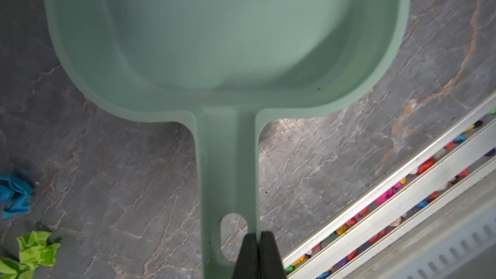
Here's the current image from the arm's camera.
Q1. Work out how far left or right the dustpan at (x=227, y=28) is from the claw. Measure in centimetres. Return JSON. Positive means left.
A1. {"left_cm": 1.2}

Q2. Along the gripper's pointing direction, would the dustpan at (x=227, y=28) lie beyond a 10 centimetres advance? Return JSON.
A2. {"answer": false}

